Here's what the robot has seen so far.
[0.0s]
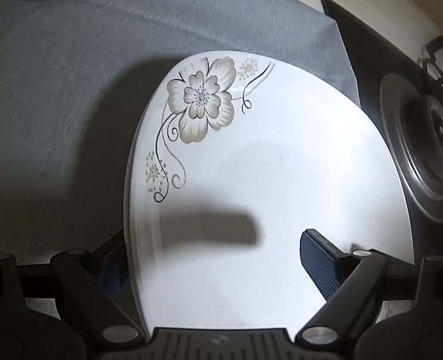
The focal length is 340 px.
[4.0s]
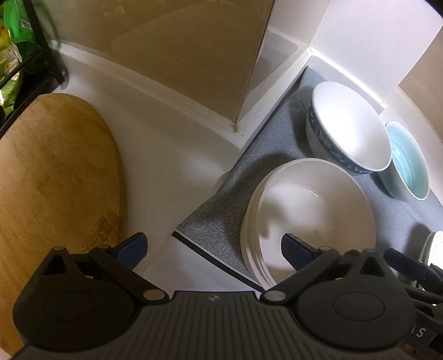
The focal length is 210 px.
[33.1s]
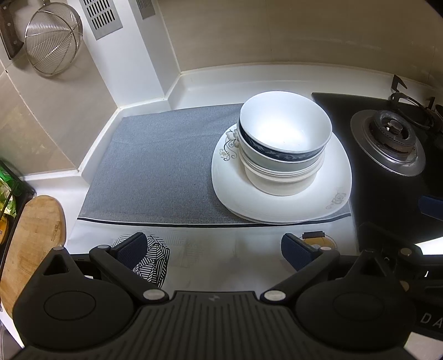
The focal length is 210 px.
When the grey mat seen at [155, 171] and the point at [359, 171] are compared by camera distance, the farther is the grey mat seen at [155, 171].
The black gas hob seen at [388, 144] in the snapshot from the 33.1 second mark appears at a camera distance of 12.1 inches.
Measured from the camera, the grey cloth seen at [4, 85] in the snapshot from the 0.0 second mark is 5.8 inches away.
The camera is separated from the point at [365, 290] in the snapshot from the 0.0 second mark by 3.1 inches.
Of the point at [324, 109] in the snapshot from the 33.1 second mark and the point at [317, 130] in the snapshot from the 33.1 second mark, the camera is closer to the point at [317, 130] in the snapshot from the 33.1 second mark.
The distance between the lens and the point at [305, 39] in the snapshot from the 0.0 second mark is 11.8 inches.
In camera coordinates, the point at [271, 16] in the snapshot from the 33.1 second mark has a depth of 16.7 inches.
